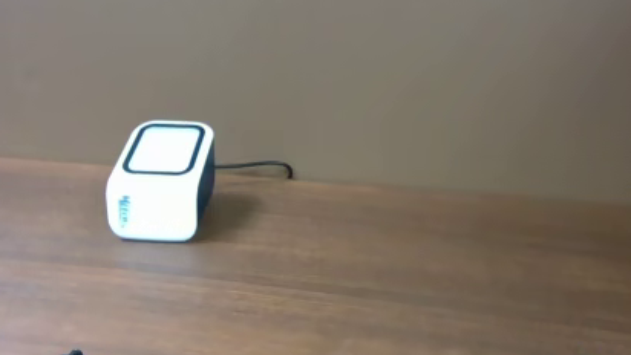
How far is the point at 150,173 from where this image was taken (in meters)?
0.492

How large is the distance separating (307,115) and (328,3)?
0.131 m

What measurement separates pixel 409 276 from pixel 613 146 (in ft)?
1.036

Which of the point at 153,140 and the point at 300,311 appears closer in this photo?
the point at 300,311

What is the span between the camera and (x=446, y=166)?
611 millimetres

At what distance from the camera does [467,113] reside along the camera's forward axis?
58.2 cm

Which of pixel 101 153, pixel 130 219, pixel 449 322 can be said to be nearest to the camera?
pixel 449 322

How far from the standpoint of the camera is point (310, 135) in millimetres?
622

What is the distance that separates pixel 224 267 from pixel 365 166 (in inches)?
9.62

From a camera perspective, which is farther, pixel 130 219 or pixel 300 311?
pixel 130 219

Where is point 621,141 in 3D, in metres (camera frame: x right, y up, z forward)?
(0.356, 0.042, 0.568)

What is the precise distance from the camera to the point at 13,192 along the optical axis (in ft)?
1.951

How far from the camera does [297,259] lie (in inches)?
18.57

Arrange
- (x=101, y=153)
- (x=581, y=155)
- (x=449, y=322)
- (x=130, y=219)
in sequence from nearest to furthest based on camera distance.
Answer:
(x=449, y=322) → (x=130, y=219) → (x=581, y=155) → (x=101, y=153)

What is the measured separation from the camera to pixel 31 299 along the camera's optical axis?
40.8 centimetres

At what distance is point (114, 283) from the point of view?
43.0 centimetres

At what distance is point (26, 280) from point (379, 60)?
0.419 m

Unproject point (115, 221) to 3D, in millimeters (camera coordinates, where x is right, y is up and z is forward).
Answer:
(-195, -43, 488)

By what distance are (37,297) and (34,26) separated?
14.56 inches

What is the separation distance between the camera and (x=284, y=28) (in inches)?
22.67

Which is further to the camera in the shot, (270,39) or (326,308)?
(270,39)

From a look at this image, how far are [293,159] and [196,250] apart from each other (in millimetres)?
202

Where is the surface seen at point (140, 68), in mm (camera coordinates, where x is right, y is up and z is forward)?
(-215, 134, 620)
